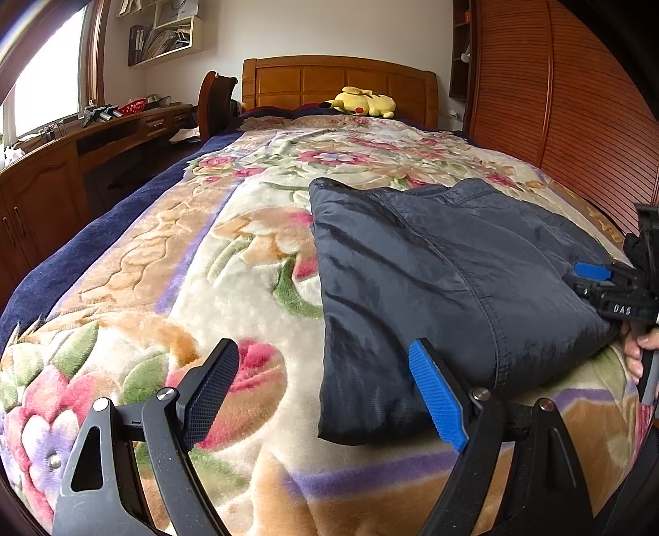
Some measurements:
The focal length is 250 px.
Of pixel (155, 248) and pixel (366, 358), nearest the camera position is pixel (366, 358).
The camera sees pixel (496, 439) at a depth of 4.6 cm.
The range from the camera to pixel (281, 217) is 31.6 cm.
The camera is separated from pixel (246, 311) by 18.9 cm.
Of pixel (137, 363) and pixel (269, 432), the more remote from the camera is pixel (137, 363).
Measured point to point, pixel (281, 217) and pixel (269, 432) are 25.9 cm apart.
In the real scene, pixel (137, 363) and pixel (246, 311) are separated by 9.6 cm, point to point.
